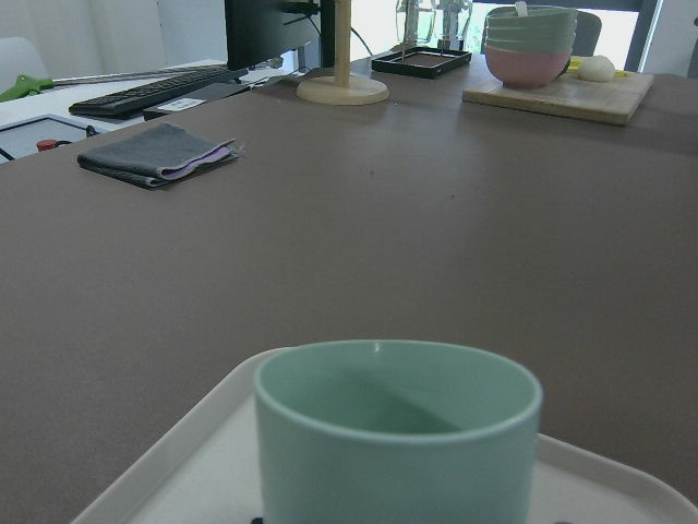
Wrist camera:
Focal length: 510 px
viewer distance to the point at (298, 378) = 0.17 meters
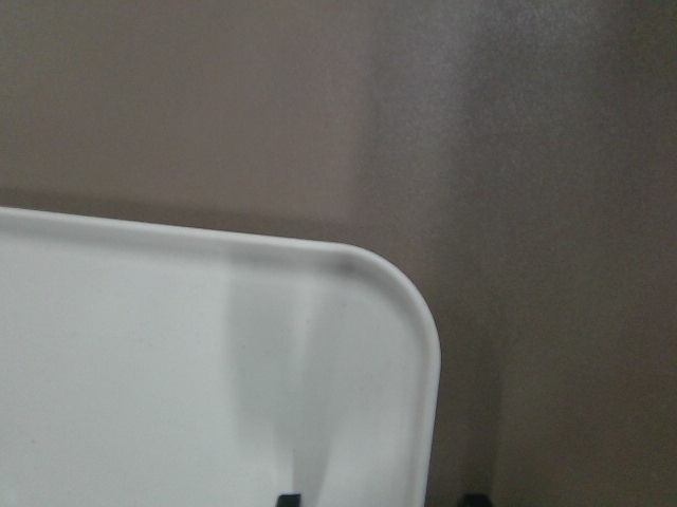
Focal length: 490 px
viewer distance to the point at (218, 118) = 0.18 meters
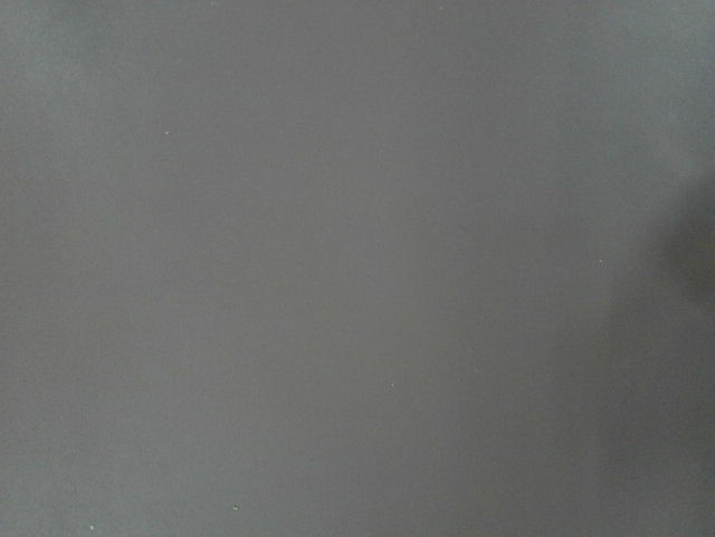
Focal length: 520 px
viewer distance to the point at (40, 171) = 0.39 meters
